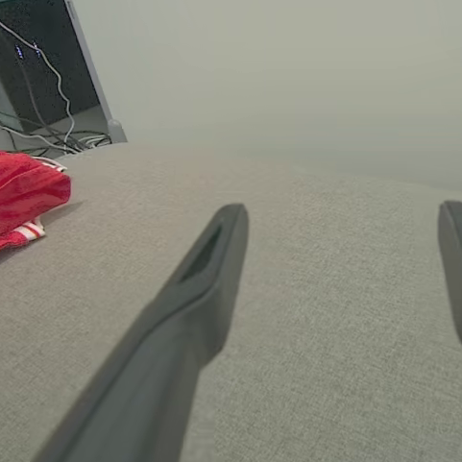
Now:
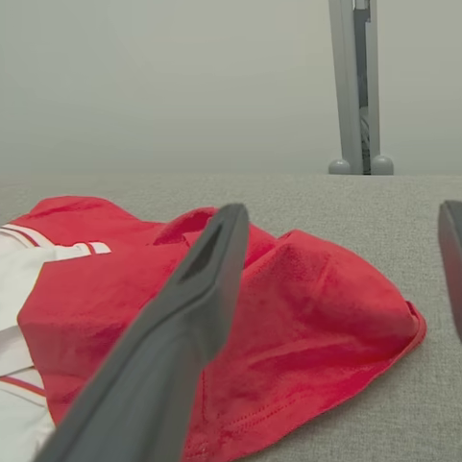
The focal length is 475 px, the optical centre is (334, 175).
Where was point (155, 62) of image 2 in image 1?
[369, 51]
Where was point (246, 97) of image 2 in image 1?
[461, 98]
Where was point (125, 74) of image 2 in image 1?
[337, 60]
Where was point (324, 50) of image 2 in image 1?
out of view
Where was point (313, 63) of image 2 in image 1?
out of view
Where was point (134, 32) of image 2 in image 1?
[355, 16]
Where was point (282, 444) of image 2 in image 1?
out of view
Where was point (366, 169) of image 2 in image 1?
out of view
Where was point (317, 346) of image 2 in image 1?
out of view
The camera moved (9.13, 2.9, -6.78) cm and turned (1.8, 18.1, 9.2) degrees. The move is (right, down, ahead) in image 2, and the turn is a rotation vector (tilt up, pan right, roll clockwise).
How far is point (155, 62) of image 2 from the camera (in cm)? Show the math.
Match in image 1: (369, 51)
Lens distortion: small
Without the rotation = (369, 51) rotated by (-1.8, -18.1, -9.2) degrees = (198, 71)
Disparity in x = 198 - 155 = 43 px
Pixels from centre = 198 - 334 = -136 px
Depth = (focal length * move right - pixels from centre * move ahead) / disparity = (475 * 9.13 - (-136) * (-6.78)) / 43 = (4336.75 - 922.08) / 43 = 3414.67 / 43 = 79.4 cm
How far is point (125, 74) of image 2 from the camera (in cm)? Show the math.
Match in image 1: (337, 60)
Lens distortion: small
Without the rotation = (337, 60) rotated by (-1.8, -18.1, -9.2) degrees = (165, 83)
Disparity in x = 165 - 125 = 40 px
Pixels from centre = 165 - 334 = -169 px
Depth = (focal length * move right - pixels from centre * move ahead) / disparity = (475 * 9.13 - (-169) * (-6.78)) / 40 = (4336.75 - 1145.82) / 40 = 3190.93 / 40 = 79.8 cm
